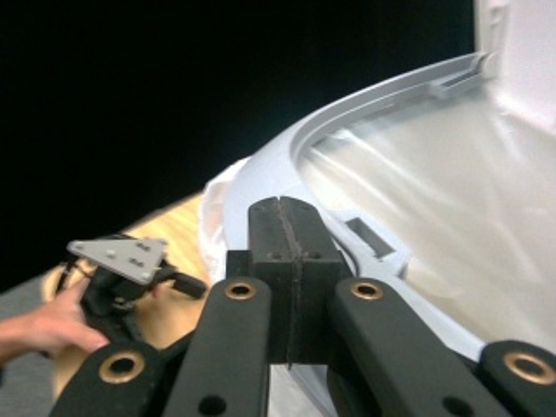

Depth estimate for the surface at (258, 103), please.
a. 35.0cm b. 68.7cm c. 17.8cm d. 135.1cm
d
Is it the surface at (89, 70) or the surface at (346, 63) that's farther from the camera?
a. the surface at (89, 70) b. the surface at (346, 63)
b
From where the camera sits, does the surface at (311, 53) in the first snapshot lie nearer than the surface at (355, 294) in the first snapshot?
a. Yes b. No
b
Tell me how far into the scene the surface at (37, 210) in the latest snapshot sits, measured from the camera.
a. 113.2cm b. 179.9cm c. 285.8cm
a
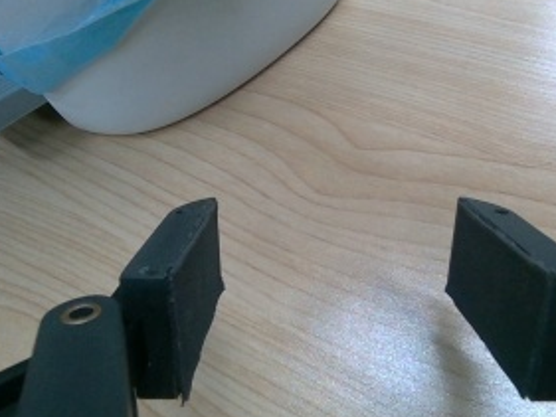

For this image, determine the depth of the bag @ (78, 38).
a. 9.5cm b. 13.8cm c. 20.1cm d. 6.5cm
b
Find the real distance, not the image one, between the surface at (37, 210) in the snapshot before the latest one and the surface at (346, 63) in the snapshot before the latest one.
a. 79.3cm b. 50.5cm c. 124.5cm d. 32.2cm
c
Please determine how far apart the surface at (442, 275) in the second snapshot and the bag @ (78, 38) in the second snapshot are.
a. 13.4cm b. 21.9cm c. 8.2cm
a
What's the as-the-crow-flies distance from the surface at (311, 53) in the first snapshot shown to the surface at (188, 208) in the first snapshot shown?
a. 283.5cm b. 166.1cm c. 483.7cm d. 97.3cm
d
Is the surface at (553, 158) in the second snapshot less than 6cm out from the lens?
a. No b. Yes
a
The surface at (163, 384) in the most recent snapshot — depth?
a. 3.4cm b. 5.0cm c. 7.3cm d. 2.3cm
c
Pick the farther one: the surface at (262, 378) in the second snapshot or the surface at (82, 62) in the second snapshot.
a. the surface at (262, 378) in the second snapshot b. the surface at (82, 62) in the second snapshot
b
